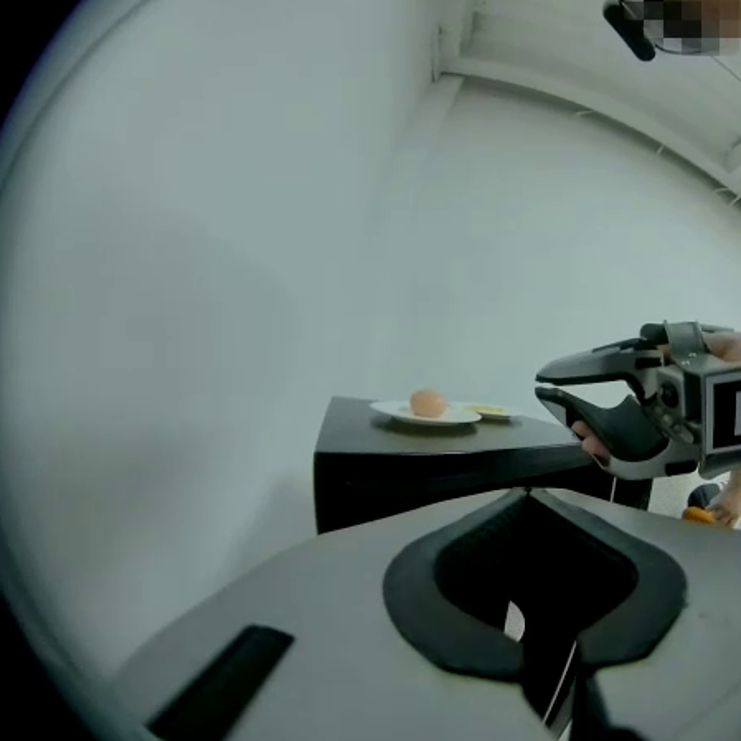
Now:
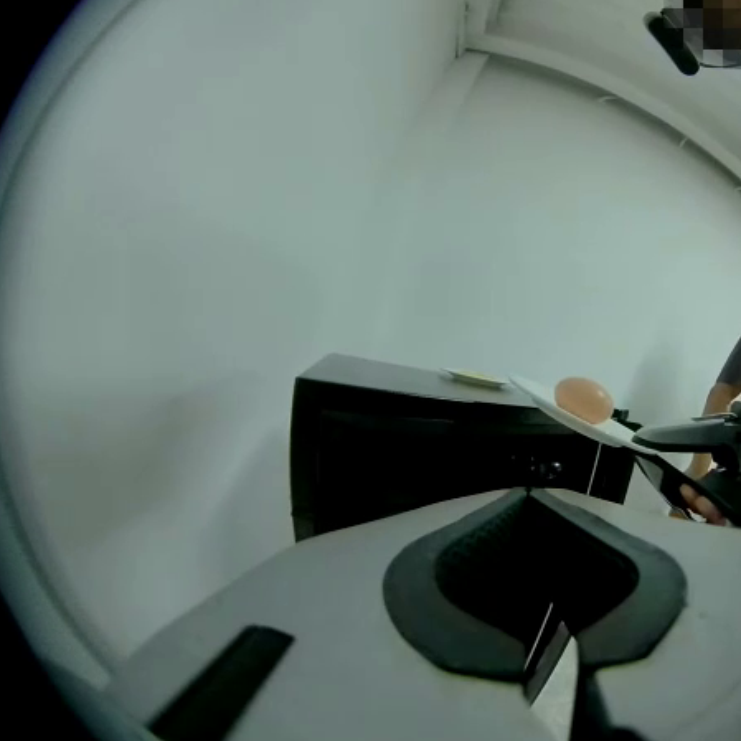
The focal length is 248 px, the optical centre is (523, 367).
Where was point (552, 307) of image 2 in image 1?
[547, 328]
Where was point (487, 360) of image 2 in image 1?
[485, 387]
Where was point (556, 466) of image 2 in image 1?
hidden
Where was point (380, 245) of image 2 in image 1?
[368, 274]
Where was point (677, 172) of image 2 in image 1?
[659, 184]
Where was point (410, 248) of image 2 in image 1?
[399, 276]
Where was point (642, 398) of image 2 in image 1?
hidden
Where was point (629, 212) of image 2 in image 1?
[616, 227]
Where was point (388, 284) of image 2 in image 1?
[378, 315]
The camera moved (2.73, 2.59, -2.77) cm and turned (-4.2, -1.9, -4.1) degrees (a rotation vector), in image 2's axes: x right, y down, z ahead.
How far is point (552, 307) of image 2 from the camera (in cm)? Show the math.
Match in image 1: (547, 328)
Lens distortion: small
Corrected for the turn = (547, 328) rotated by (4.2, 1.9, 4.1) degrees = (559, 311)
Shift in x = 559 − 552 = 7 px, too small to triangulate
Depth by eye ≈ 103.1 cm
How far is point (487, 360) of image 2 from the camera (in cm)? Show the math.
Match in image 1: (485, 387)
Lens distortion: small
Corrected for the turn = (485, 387) rotated by (4.2, 1.9, 4.1) degrees = (493, 366)
Shift in x = 493 − 487 = 6 px, too small to triangulate
Depth by eye ≈ 98.6 cm
